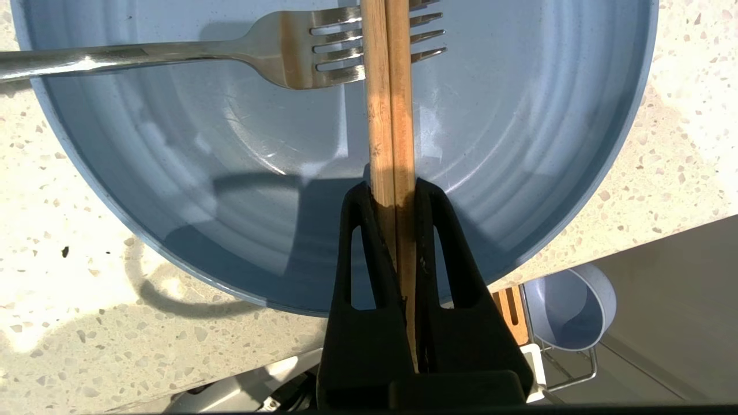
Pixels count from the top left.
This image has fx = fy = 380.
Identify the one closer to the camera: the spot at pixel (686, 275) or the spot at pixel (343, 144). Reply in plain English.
Closer: the spot at pixel (343, 144)
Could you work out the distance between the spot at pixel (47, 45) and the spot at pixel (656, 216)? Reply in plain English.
Close to 25.3 centimeters.
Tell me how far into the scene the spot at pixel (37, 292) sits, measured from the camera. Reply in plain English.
14.5 centimeters, roughly.
